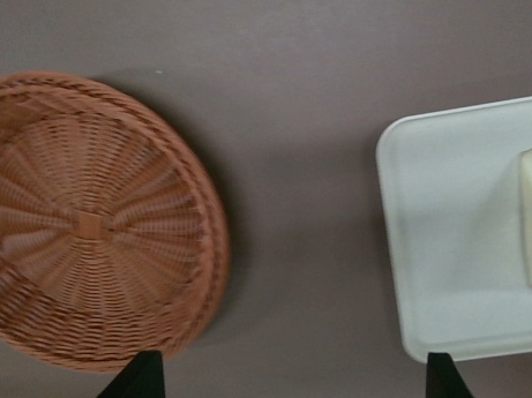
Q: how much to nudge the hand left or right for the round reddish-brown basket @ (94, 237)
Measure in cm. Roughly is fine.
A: 23 cm to the left, roughly.
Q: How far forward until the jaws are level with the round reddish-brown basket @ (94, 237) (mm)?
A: Approximately 289 mm.
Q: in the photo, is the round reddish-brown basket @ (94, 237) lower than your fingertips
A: No.
